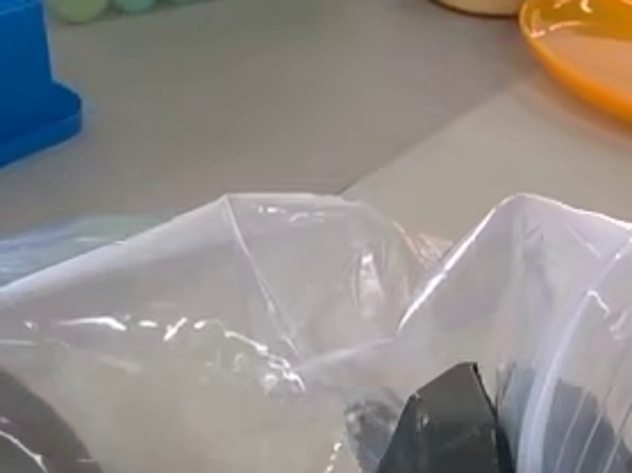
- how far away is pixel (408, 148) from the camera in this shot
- 45 centimeters
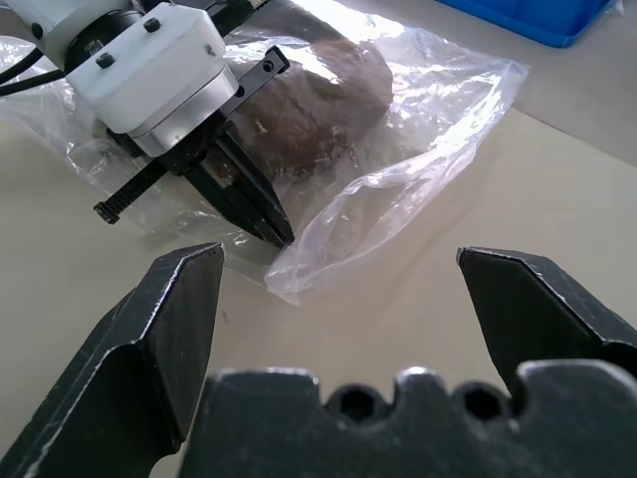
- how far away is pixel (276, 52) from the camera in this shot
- 18 centimeters
